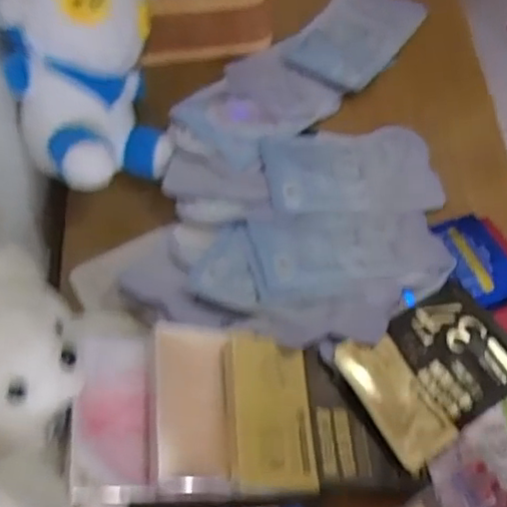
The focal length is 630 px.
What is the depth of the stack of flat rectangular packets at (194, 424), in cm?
51.7
